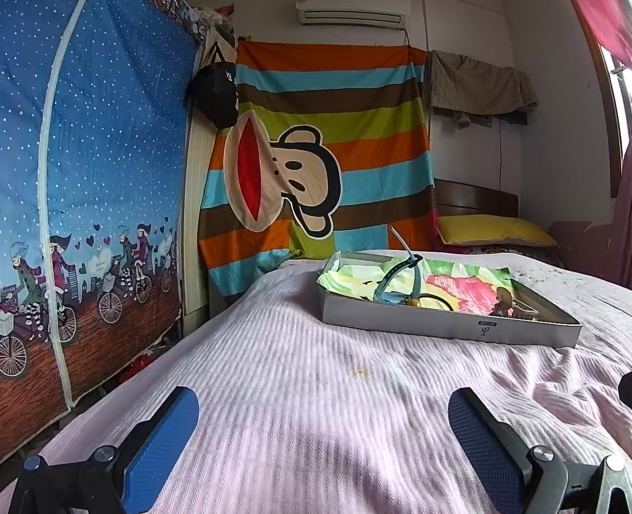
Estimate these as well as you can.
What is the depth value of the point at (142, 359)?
96.7cm.

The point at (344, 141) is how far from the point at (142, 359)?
156.5cm.

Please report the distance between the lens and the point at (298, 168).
165.3cm.

